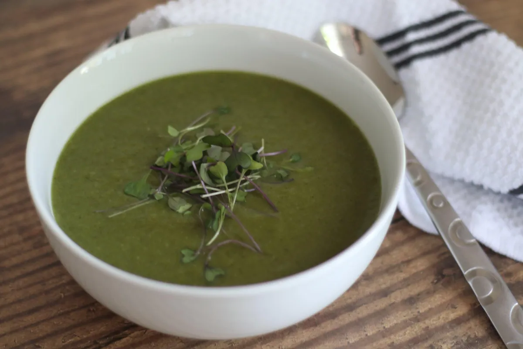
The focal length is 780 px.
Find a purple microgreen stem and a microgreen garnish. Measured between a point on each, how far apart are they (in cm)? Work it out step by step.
Purple microgreen stem: pixel (225, 243), depth ~ 31.7 cm
Microgreen garnish: pixel (211, 182), depth ~ 33.6 cm
Difference in the image plane ~ 2.6 cm
Depth difference = 33.6 - 31.7 = 1.9 cm
Distance = sqrt(difference in the image plane**2 + depth difference**2) = sqrt(2.6**2 + 1.9**2) = 3.2 cm
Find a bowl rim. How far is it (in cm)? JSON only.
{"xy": [242, 288], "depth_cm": 27.3}
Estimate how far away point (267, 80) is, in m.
0.40
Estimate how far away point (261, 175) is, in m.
0.34
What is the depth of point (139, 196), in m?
0.33
